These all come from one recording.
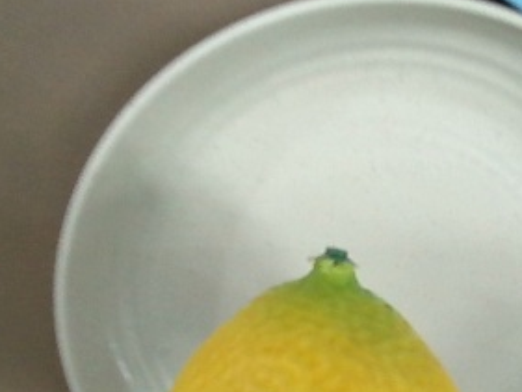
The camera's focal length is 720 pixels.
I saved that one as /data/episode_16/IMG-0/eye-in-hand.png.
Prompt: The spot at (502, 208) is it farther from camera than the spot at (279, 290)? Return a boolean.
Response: True

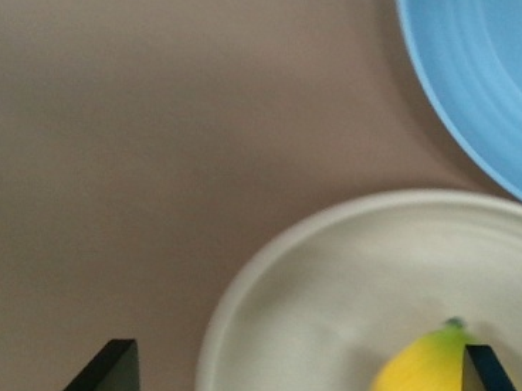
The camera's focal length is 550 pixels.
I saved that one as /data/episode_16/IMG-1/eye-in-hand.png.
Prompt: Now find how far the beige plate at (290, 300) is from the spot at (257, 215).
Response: 3.9 cm.

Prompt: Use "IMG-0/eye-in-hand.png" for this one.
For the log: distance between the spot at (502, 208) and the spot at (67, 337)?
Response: 13.5 cm.

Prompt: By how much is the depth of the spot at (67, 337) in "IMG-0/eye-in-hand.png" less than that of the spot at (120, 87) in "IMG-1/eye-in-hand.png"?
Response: 3.4 cm.

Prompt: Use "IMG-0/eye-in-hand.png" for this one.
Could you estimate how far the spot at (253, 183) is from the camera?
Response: 21.7 cm.

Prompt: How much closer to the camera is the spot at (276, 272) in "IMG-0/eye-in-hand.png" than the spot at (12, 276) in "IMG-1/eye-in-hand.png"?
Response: 6.6 cm.

